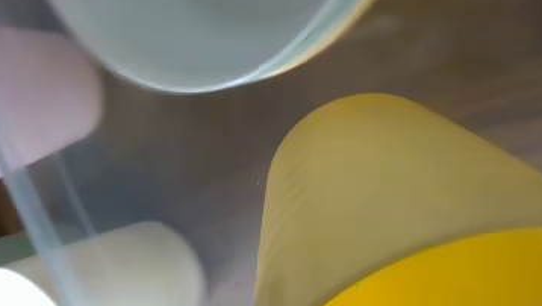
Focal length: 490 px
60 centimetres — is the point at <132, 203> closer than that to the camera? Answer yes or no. Yes.
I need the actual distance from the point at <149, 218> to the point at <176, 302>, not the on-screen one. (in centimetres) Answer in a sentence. I get 5.4 centimetres.
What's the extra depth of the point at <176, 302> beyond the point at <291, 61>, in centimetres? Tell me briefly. 10.6 centimetres, approximately.
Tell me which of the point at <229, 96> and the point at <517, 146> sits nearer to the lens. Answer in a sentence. The point at <517, 146> is closer to the camera.
